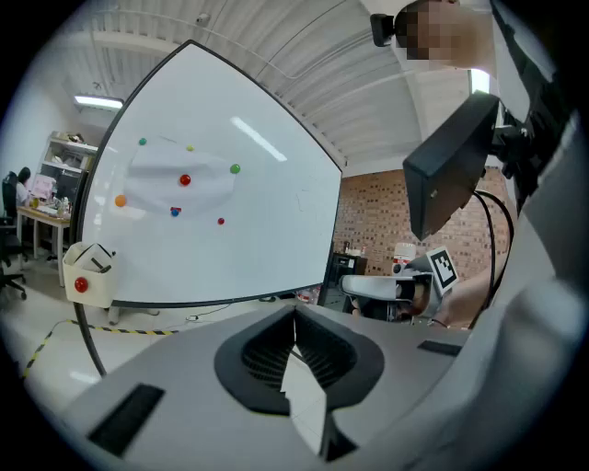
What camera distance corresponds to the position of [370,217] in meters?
2.065

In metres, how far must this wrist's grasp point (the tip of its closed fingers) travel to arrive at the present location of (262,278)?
0.523

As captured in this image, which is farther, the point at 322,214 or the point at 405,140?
the point at 405,140

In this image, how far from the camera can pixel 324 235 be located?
961 mm

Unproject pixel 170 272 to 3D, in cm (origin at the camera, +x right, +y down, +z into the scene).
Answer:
(-36.7, 12.3, 32.6)

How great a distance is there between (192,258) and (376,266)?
2203 mm

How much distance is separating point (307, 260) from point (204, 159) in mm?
720

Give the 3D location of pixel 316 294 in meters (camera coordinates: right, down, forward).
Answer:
(0.363, 1.017, 2.104)

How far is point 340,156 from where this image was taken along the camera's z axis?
8.210ft

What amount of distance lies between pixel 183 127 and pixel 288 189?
49.5 centimetres

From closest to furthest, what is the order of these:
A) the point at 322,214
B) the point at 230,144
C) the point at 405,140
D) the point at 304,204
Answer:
the point at 230,144 → the point at 304,204 → the point at 322,214 → the point at 405,140

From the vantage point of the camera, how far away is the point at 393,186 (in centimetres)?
183.4

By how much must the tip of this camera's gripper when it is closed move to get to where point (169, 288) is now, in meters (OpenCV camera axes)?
(-0.384, 0.119, 0.211)

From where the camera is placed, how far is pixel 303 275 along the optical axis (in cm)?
80.5

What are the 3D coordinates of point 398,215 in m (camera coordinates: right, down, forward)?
(1.534, -0.235, 1.733)

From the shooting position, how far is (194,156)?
345 mm

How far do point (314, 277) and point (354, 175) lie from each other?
7.379ft

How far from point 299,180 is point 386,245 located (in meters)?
1.796

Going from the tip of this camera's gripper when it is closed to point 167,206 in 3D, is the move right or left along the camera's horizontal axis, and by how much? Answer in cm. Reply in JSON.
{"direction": "left", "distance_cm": 36.7}

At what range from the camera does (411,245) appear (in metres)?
1.348

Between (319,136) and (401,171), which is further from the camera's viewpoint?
(319,136)

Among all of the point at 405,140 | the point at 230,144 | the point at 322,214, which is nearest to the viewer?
the point at 230,144

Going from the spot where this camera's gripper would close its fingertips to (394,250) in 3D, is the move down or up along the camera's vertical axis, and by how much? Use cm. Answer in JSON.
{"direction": "down", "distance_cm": 21.7}

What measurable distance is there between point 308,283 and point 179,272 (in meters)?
0.711

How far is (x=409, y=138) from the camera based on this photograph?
5.004 feet

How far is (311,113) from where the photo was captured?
5.438 feet

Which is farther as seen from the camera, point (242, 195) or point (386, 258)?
point (386, 258)
